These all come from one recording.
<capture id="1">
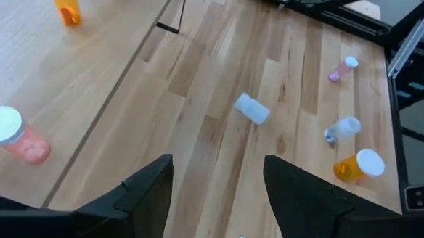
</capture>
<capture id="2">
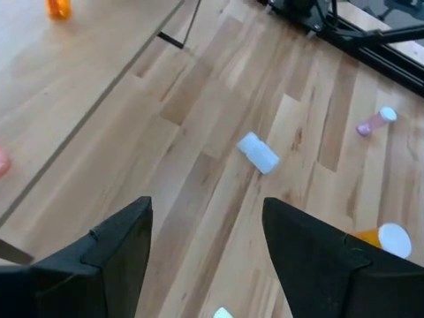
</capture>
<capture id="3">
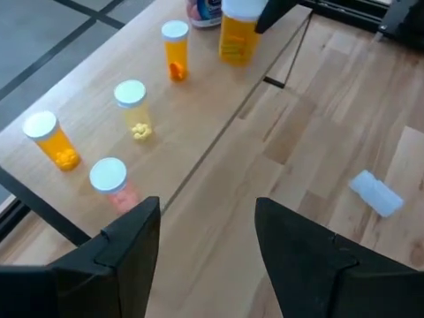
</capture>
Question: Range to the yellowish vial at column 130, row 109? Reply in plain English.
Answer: Approximately 9.7 inches.

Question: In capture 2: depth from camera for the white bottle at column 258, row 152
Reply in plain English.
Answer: Maybe 16.7 inches.

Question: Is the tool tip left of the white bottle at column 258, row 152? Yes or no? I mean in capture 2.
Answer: Yes.

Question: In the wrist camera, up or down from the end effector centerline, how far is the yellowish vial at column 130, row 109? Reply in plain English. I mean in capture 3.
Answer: Move 0.5 inches up.

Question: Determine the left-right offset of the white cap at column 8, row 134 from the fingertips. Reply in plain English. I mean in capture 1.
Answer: Maybe 5.4 inches left.

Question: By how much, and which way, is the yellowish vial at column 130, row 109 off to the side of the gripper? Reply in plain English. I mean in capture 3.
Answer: Estimate: 2.3 inches left.

